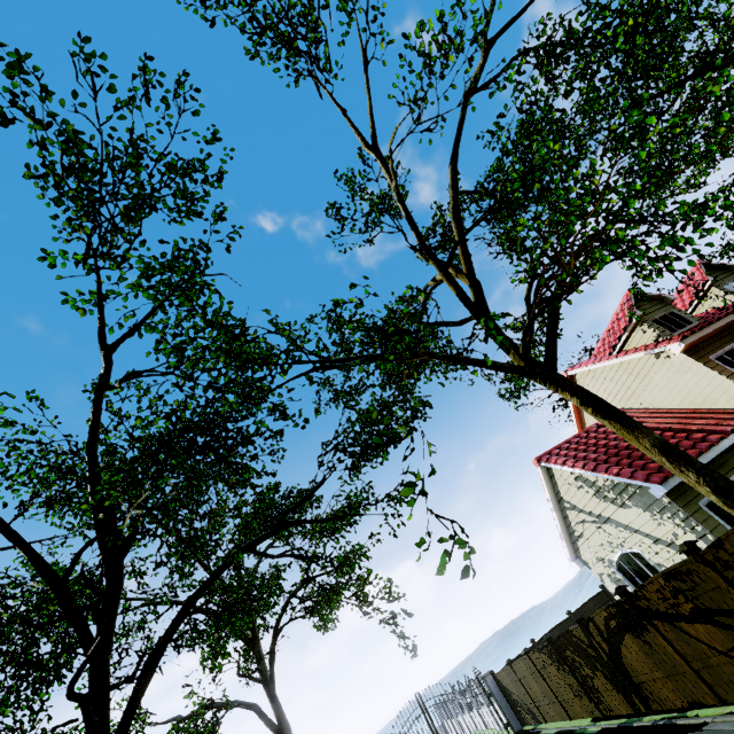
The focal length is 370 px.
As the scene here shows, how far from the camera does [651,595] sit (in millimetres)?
8047

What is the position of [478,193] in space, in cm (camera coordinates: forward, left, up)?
(1396, -425, 661)

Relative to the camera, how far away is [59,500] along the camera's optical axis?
10.3 meters

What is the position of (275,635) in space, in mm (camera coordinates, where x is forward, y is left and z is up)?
(15773, 3919, -11559)

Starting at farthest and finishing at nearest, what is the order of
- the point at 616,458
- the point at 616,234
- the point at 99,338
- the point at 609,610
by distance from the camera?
the point at 616,458
the point at 609,610
the point at 616,234
the point at 99,338

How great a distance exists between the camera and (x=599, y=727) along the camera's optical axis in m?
11.0

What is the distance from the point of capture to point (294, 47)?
10.0 metres

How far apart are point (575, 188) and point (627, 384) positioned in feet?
41.5

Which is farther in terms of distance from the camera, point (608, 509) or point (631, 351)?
point (631, 351)

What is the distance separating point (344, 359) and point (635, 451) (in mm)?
10830

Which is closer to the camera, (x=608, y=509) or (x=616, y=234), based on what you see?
(x=616, y=234)

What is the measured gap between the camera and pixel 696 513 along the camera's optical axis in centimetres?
1023

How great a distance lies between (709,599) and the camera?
22.5 ft

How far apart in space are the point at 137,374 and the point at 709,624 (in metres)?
11.3

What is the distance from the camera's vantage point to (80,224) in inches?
195

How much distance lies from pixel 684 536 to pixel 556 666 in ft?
21.9

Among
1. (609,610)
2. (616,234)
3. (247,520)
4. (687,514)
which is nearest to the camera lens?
(616,234)

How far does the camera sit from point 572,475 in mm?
13695

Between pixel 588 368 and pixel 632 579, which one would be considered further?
pixel 588 368

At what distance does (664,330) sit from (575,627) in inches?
443

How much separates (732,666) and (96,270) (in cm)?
1289

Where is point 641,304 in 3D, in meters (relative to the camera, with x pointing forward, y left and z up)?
(15.65, -11.71, 2.67)

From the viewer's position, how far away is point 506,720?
59.7ft
